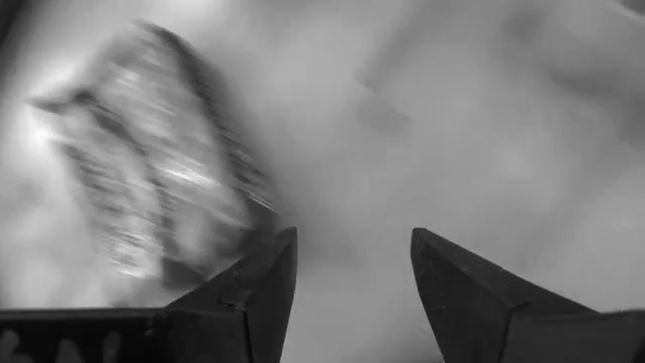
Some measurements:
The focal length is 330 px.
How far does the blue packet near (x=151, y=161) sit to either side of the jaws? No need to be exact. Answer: left: 0.10m
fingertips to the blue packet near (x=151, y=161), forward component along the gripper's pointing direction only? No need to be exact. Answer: 0.07m
